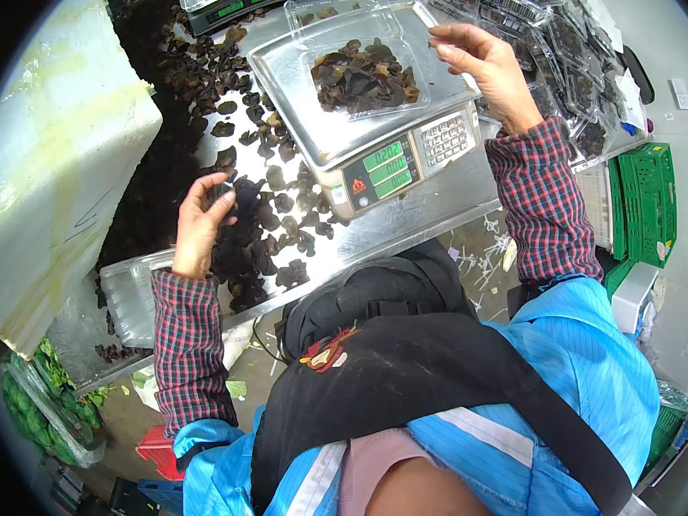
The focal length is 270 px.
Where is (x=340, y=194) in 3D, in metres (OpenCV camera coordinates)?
(-0.006, -0.104, 0.429)

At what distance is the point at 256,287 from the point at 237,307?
6.4 centimetres

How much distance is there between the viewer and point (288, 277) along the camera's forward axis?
0.488 metres

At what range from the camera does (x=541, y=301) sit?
20.2 cm

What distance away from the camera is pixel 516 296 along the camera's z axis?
10.69 inches

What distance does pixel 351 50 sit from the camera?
0.933 feet

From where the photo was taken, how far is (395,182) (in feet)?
1.497

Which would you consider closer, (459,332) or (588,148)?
(459,332)

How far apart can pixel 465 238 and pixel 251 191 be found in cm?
125.1

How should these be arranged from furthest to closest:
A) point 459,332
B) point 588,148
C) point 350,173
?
point 588,148, point 350,173, point 459,332

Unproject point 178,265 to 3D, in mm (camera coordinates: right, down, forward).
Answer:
(-201, 7, 275)

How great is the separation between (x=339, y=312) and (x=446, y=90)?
0.402 m

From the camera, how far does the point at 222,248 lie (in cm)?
45.0

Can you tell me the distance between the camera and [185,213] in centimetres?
28.7

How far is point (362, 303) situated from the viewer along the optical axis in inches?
13.82

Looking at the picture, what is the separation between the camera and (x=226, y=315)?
0.493 meters

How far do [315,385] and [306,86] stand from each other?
38.9 cm

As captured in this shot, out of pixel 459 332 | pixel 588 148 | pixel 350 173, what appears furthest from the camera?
pixel 588 148

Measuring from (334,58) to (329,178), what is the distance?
0.635 feet

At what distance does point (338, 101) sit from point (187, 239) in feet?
0.877

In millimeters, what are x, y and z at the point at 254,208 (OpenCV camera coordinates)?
(-164, -90, 459)

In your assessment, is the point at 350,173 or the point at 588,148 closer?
the point at 350,173
